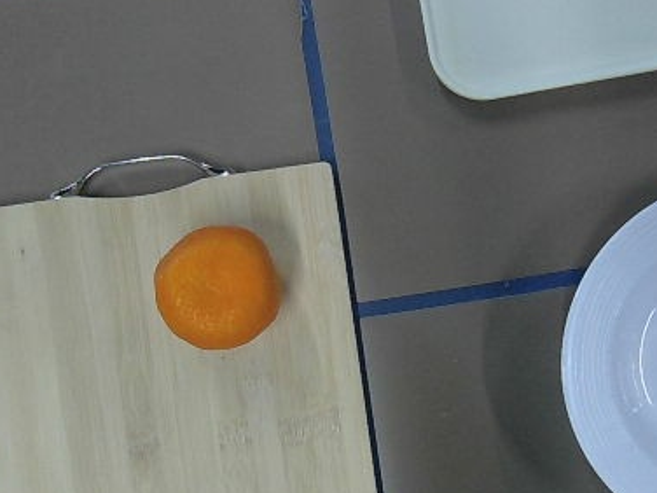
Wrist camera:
> In the real world, how wide is the orange?
[A] 3.9 cm [B] 6.9 cm
B
